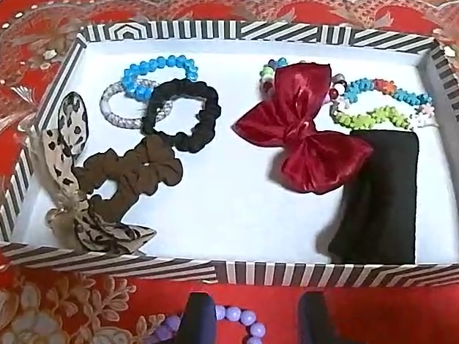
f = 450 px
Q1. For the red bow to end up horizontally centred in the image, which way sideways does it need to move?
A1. Left.

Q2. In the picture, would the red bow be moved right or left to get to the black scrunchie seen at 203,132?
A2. Left.

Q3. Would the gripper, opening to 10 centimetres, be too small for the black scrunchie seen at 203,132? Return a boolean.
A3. False

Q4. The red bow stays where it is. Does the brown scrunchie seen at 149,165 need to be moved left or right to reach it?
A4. Right.

